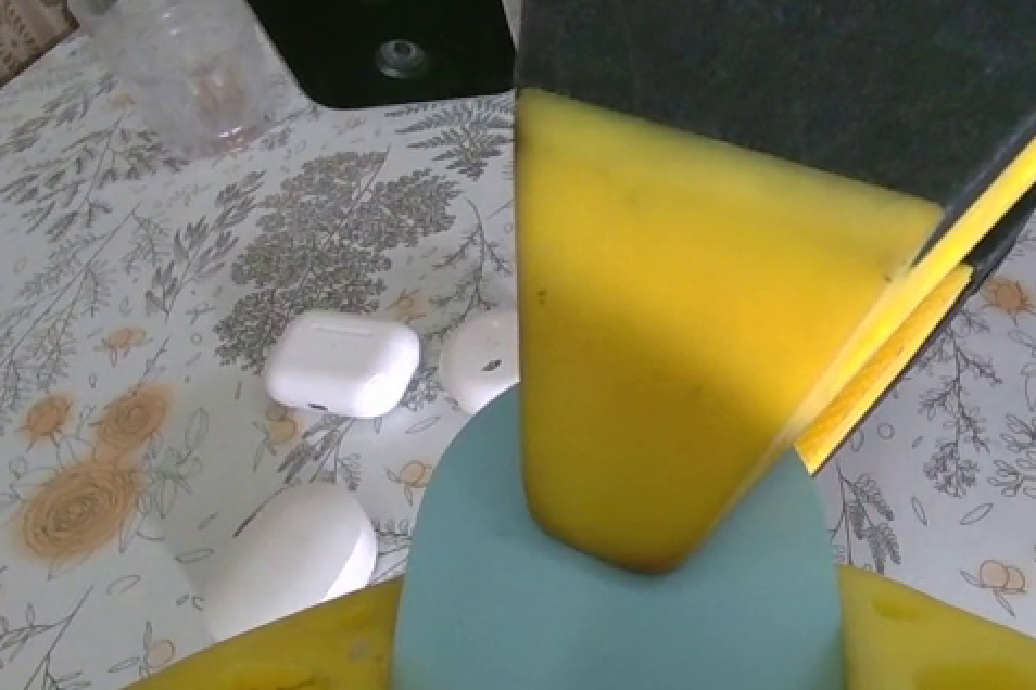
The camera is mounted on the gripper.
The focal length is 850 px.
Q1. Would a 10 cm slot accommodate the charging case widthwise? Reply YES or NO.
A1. YES

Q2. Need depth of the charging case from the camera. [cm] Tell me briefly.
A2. The charging case has a depth from the camera of 32.8 cm.

